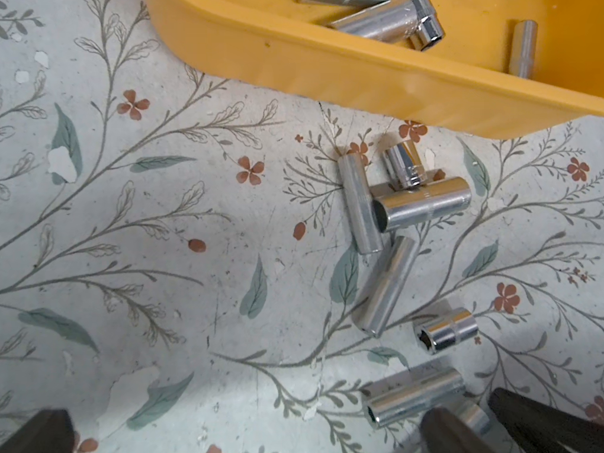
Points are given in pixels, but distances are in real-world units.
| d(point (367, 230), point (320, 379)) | 68 mm |
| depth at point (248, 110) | 192 mm |
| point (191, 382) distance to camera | 169 mm |
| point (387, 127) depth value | 213 mm |
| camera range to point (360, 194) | 196 mm |
